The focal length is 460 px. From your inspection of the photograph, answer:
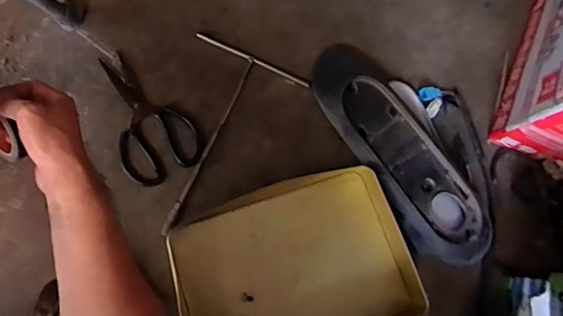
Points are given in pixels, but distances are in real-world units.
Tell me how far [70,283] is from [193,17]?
1.644 feet

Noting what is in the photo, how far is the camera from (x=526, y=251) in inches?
31.66

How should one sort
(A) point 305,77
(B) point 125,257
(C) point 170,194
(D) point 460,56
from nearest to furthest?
(B) point 125,257 < (C) point 170,194 < (A) point 305,77 < (D) point 460,56

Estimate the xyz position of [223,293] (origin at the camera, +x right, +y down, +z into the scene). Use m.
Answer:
(-0.085, 0.189, 0.660)

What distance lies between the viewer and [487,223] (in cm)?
72.8

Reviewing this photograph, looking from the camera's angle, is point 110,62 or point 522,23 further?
point 522,23

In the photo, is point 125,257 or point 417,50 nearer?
point 125,257

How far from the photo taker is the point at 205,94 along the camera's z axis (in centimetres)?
71.9

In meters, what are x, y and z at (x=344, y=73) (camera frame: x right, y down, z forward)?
(0.095, -0.134, 0.730)

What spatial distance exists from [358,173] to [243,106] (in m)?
0.21

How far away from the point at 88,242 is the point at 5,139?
0.525ft

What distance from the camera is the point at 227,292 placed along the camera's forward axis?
66.2 centimetres

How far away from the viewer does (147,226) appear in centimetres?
66.7

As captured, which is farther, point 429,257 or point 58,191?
point 429,257

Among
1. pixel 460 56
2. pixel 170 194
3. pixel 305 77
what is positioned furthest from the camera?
pixel 460 56

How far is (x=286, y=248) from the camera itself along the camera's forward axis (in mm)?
692

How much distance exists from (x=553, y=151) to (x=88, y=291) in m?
0.69

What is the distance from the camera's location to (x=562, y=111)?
642mm

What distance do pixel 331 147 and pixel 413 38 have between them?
0.25 m

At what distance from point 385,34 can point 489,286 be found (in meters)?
0.42

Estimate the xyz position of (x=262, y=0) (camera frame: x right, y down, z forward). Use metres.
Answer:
(-0.034, -0.269, 0.767)

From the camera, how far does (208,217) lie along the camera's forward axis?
0.66 metres

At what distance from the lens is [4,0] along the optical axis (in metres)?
0.71
